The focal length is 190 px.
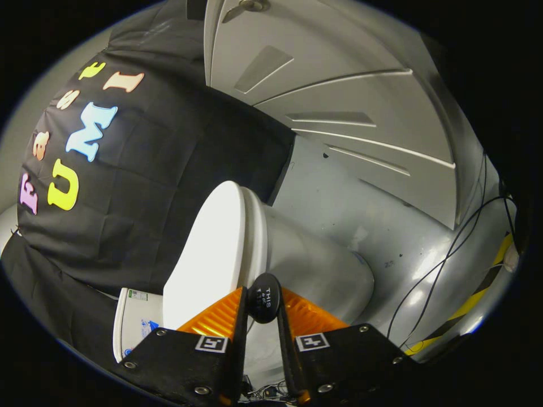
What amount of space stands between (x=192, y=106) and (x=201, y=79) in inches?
8.91

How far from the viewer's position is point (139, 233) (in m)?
0.812

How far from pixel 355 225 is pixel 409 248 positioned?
24.0 centimetres

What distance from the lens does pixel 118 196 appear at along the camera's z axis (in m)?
0.738

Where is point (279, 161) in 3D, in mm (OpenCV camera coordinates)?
(52, -300, 1122)

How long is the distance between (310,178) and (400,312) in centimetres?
83.0

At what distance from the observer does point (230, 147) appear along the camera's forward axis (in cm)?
96.8

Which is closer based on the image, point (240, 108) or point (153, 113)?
point (153, 113)

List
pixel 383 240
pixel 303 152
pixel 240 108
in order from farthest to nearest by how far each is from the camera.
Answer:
pixel 303 152, pixel 240 108, pixel 383 240

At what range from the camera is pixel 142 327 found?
28.0cm

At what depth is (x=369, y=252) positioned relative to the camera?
0.547 m

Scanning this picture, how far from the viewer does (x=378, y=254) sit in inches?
20.34

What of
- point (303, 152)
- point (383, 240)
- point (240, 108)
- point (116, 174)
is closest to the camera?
point (383, 240)

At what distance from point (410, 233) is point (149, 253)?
120.3 centimetres

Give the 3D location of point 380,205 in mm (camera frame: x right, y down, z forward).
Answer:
(389, 4, 583)

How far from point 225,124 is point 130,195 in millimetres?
685

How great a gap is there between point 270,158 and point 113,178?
922 millimetres

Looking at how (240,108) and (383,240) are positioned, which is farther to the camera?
(240,108)

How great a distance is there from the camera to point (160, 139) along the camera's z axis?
0.797m

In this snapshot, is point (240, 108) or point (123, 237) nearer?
point (123, 237)

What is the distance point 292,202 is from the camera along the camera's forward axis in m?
1.020

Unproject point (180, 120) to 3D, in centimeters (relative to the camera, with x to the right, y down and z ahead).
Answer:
(-48.5, -52.3, 81.8)

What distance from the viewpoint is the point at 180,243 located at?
3.025ft
